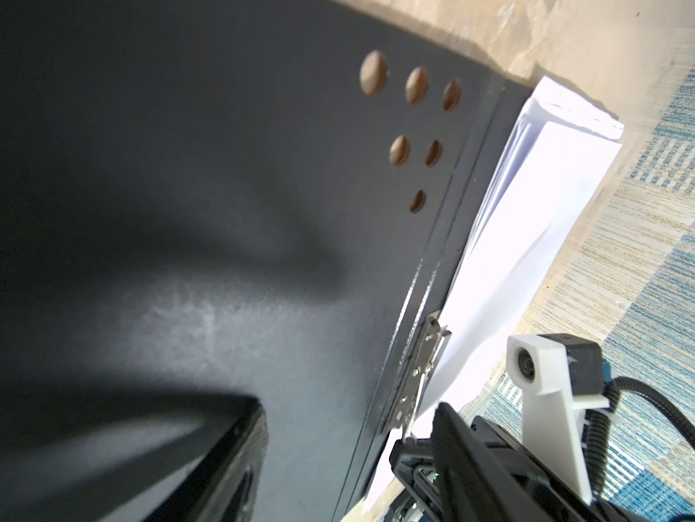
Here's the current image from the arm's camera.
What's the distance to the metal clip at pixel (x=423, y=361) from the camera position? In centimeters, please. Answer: 16.8
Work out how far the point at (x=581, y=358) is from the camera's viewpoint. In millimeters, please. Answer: 181
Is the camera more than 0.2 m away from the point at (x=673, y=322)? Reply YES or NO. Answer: YES
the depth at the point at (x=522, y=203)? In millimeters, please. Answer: 155
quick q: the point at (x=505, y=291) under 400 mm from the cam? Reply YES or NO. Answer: YES
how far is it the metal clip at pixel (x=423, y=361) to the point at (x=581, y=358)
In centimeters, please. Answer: 10.3
